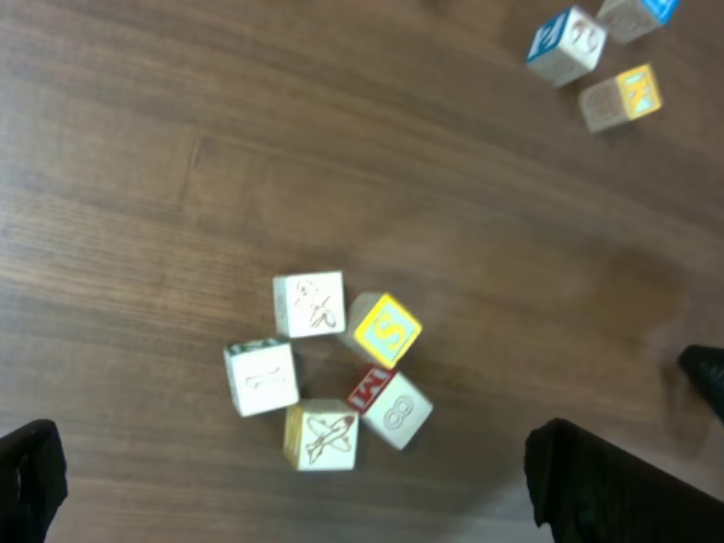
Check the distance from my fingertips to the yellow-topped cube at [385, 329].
16.9cm.
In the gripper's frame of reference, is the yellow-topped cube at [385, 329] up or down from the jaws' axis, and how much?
6.8cm down.
